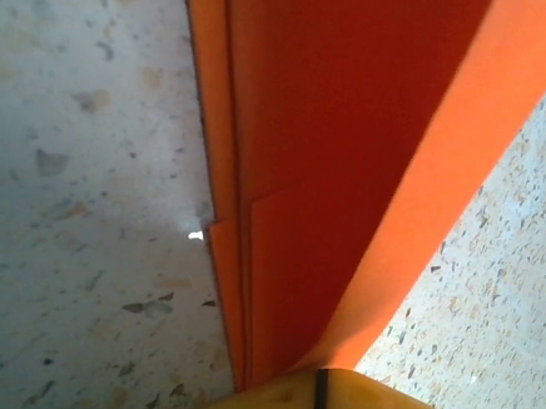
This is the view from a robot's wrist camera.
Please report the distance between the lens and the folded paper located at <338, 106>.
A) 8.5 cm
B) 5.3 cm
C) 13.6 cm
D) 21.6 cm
B) 5.3 cm
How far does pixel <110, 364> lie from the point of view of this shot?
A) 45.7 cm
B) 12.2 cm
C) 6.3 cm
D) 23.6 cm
C) 6.3 cm
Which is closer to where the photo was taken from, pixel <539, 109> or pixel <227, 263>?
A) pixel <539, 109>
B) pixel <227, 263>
B) pixel <227, 263>
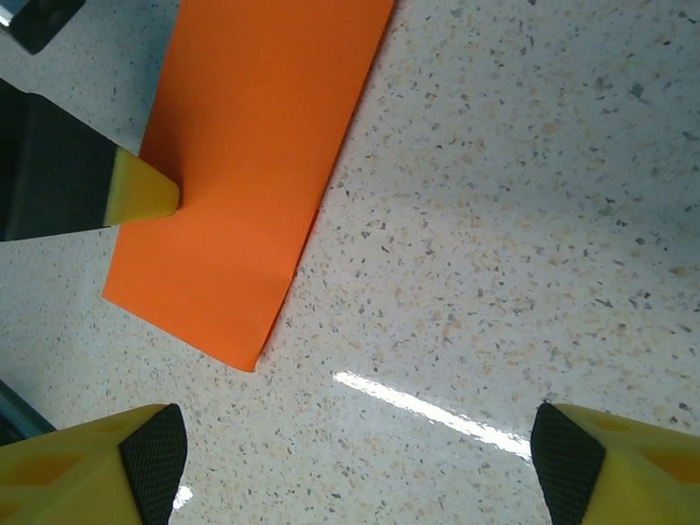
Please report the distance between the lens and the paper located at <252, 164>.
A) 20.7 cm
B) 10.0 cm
A) 20.7 cm
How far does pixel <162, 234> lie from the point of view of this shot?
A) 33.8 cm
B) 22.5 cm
B) 22.5 cm
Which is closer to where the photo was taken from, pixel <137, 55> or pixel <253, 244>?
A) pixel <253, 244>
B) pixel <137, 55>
A) pixel <253, 244>
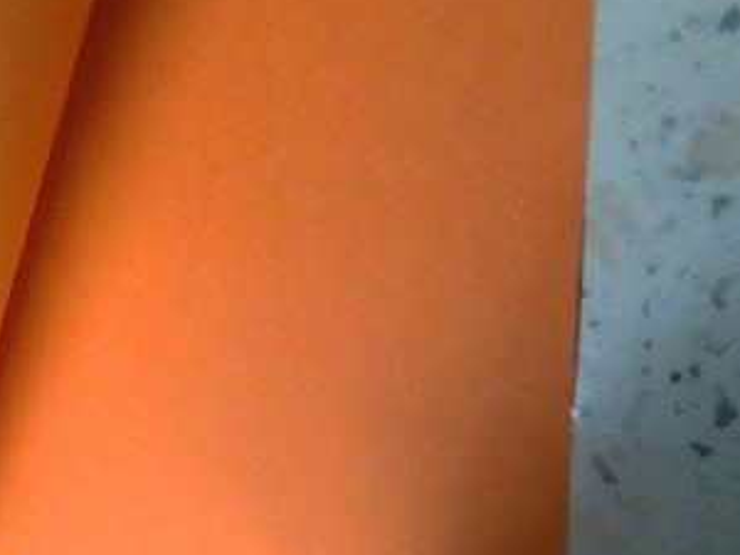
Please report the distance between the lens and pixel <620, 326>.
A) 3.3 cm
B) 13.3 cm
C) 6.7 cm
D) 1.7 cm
C) 6.7 cm
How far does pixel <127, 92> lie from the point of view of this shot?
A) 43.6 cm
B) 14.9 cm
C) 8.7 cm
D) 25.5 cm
C) 8.7 cm
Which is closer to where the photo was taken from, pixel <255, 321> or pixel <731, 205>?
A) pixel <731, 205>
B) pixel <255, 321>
A) pixel <731, 205>
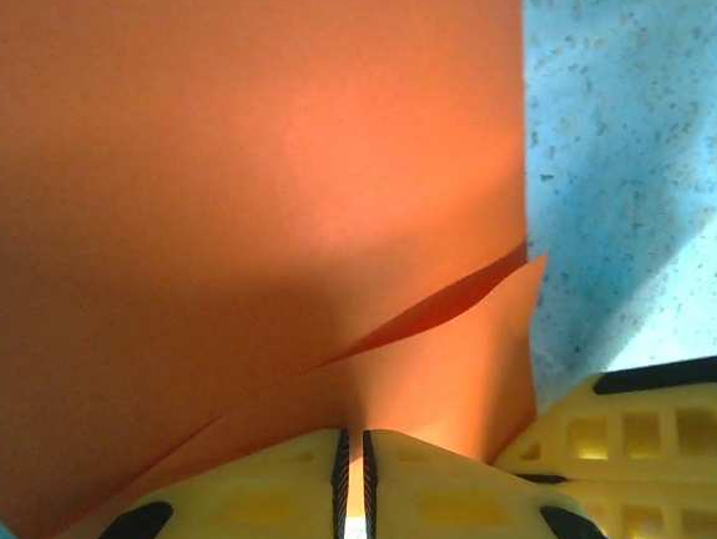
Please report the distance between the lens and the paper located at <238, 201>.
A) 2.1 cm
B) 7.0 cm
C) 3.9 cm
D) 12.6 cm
B) 7.0 cm
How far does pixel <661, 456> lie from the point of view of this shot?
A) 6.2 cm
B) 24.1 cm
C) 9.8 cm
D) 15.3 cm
C) 9.8 cm
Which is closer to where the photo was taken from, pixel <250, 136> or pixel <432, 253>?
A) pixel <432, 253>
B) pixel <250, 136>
B) pixel <250, 136>
